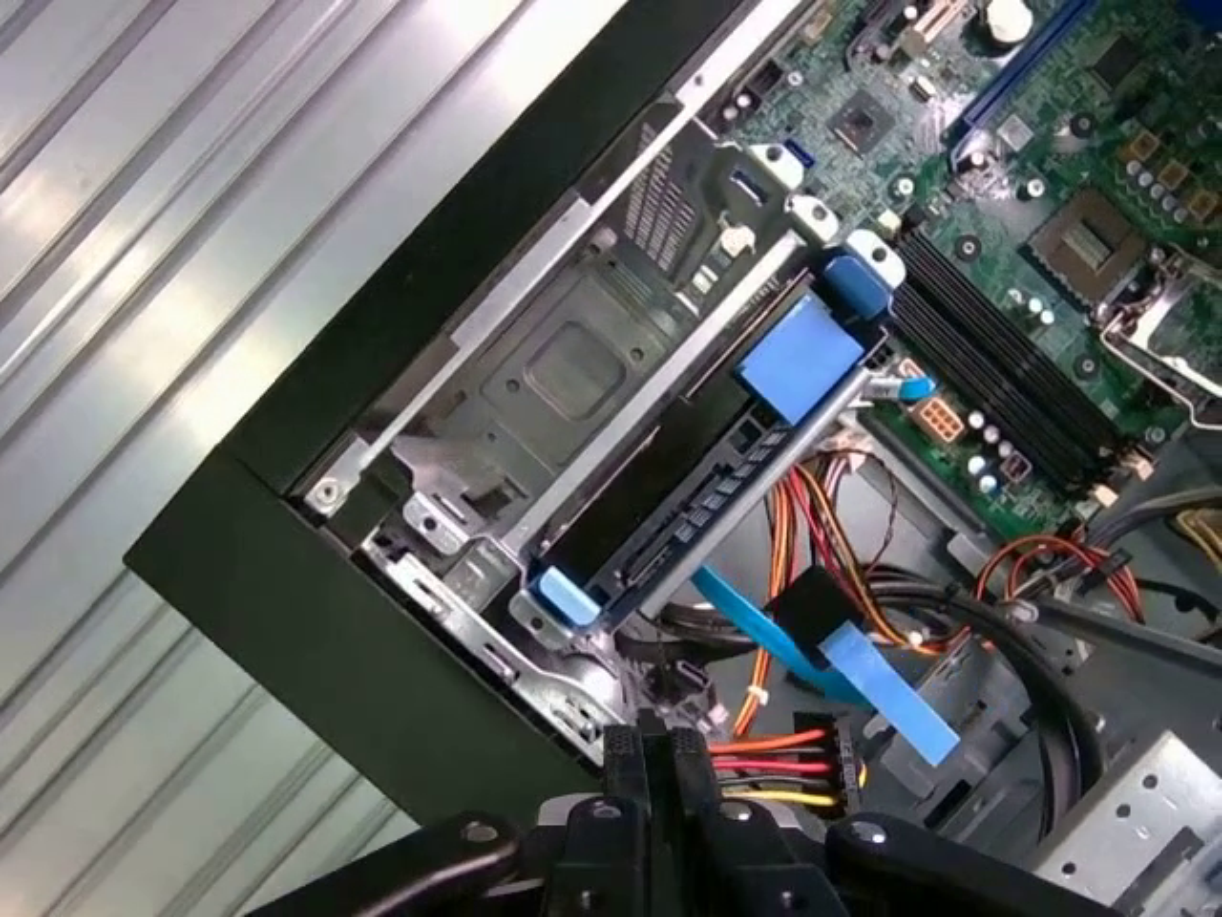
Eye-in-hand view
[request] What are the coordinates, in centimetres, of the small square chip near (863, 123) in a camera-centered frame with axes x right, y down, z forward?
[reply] (11.0, -15.0, 32.6)
